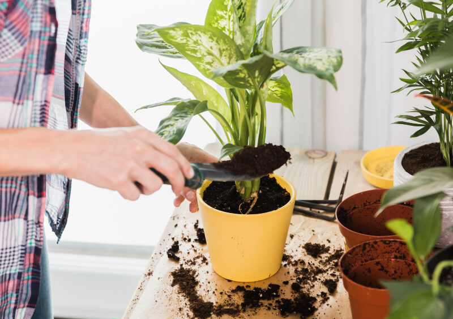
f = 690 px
Judging by eye, the terracotta pot at pixel [365, 218] is 40 inches from the camera.
From one end to the other, the terracotta pot at pixel [365, 218] is roughly 4 inches.
The real-world width of the yellow flower pot at pixel [246, 238] is close to 5 inches.
The estimated depth of the yellow saucer at pixel [380, 165] from the camera is 53 inches.
